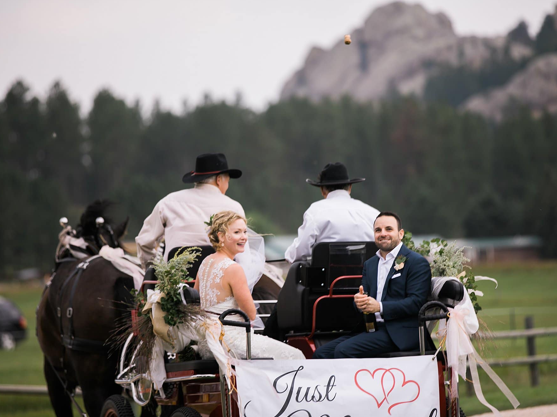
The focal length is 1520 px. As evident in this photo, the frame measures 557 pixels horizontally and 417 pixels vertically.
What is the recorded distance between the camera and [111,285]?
42.5ft

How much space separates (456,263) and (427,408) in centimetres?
143

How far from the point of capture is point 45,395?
23275mm

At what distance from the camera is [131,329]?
10601 millimetres

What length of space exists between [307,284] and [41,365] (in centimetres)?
3270

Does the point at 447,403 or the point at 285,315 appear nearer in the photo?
the point at 447,403

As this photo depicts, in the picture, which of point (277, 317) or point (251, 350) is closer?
point (251, 350)

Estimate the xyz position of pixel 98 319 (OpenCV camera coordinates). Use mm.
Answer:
(-1506, 932, 12745)

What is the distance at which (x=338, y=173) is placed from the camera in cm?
1222

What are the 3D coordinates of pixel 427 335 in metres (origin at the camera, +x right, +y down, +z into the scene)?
(0.92, 0.78, 9.36)

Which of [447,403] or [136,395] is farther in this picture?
[136,395]

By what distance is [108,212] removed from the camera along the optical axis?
600 inches

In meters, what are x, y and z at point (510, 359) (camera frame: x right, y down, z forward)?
(3.56, 2.33, 23.35)

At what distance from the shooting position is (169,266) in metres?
9.93

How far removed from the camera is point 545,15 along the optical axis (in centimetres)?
7460

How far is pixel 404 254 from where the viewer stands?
9.32 m

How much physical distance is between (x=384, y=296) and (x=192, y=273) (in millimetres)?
2773

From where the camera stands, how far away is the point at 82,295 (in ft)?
42.8

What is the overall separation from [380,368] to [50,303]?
616 centimetres

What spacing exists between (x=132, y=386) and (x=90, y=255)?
3.89m

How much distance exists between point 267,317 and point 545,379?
568 inches
